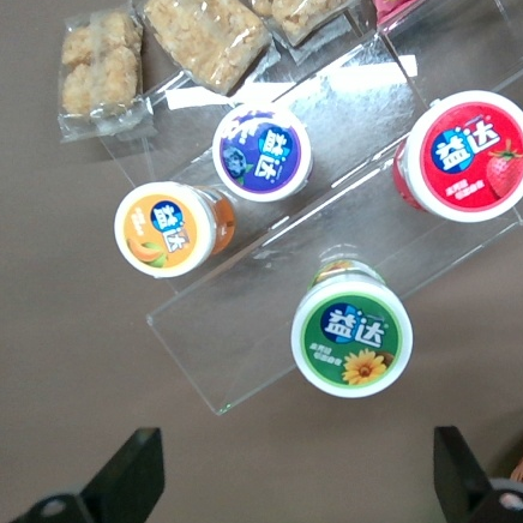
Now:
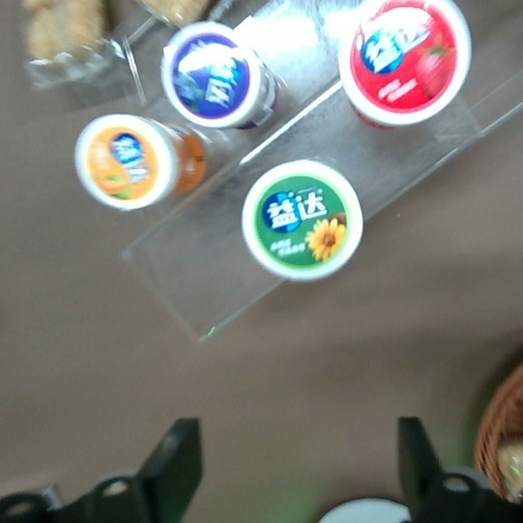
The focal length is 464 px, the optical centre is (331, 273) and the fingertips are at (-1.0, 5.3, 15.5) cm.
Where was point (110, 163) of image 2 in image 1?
[148, 230]
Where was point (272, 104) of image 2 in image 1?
[309, 176]
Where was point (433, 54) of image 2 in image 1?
[503, 158]
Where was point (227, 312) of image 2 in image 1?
[247, 387]
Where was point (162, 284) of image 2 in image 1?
[184, 354]
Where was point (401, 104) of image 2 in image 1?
[467, 203]
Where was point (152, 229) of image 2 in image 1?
[180, 296]
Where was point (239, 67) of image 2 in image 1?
[290, 145]
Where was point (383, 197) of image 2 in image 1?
[420, 278]
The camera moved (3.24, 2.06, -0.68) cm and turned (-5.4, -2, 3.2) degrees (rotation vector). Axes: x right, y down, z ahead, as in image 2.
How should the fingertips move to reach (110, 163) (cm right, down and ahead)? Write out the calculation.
In image 1: (148, 230)
Lens distortion: small
Corrected for the turn = (148, 230) rotated by (5.4, 2, -3.2) degrees = (161, 196)
Parallax in x = 161 - 110 = 51 px
Pixels from centre = 161 - 331 = -170 px
Depth = (focal length * move right - pixels from centre * move ahead) / parallax = (464 * 3.24 - (-170) * (-0.68)) / 51 = (1503.36 - 115.6) / 51 = 1387.76 / 51 = 27.2 cm
Right of the camera = (x - centre x) * depth / focal length = (110 - 331) * 27.2 / 464 = -13.0 cm
Down from the camera = (y - centre y) * depth / focal length = (163 - 273) * 27.2 / 464 = -6.4 cm
From the fingertips = (right, down, depth) - fingertips = (-13.0, -6.4, 27.2) - (-1.0, 5.3, 15.5) = (-12.0, -11.7, 11.7) cm
Is that point where the fingertips would close? no
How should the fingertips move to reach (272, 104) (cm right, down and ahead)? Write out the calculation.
In image 1: (309, 176)
Lens distortion: small
Corrected for the turn = (309, 176) rotated by (5.4, 2, -3.2) degrees = (318, 130)
Parallax in x = 318 - 272 = 46 px
Pixels from centre = 318 - 331 = -13 px
Depth = (focal length * move right - pixels from centre * move ahead) / parallax = (464 * 3.24 - (-13) * (-0.68)) / 46 = (1503.36 - 8.84) / 46 = 1494.52 / 46 = 32.5 cm
Right of the camera = (x - centre x) * depth / focal length = (272 - 331) * 32.5 / 464 = -4.1 cm
Down from the camera = (y - centre y) * depth / focal length = (104 - 273) * 32.5 / 464 = -11.8 cm
From the fingertips = (right, down, depth) - fingertips = (-4.1, -11.8, 32.5) - (-1.0, 5.3, 15.5) = (-3.1, -17.1, 17.0) cm
Is that point where the fingertips would close? no
